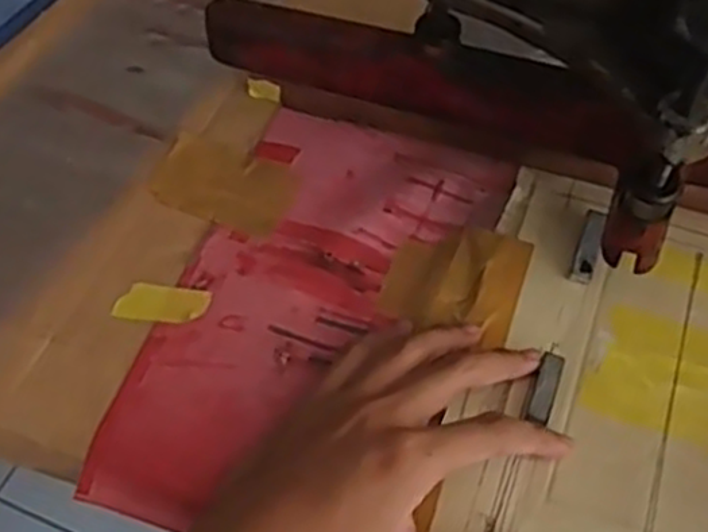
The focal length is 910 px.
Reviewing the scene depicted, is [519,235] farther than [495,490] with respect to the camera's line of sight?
Yes

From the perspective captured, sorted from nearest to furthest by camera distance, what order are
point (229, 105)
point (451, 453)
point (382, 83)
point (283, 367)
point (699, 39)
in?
point (699, 39)
point (451, 453)
point (283, 367)
point (382, 83)
point (229, 105)

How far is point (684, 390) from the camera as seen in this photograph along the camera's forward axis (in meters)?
0.417

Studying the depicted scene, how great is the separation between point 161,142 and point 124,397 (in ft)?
0.522

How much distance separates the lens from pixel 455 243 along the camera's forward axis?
1.537ft

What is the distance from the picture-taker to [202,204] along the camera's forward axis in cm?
48.4

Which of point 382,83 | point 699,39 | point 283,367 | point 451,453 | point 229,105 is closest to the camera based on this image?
point 699,39

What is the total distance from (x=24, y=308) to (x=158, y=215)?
81 millimetres

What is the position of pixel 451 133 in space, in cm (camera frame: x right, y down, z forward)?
(5.4, -7.4, 50.5)

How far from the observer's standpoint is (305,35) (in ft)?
1.556

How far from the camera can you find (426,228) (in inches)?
18.70

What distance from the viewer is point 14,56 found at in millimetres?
556

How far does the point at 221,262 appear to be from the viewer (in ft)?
1.510

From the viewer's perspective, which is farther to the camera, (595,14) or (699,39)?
(595,14)

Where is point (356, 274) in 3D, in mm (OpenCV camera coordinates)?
(1, 4, 458)

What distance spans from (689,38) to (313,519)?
22.1 centimetres

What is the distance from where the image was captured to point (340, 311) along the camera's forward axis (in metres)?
0.446

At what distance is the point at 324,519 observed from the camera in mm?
345

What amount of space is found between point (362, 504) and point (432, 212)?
18.3 centimetres

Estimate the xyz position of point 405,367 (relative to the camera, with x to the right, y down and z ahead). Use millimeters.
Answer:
(22, 44, 394)

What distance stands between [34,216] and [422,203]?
0.666 ft

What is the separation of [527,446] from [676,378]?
89 millimetres
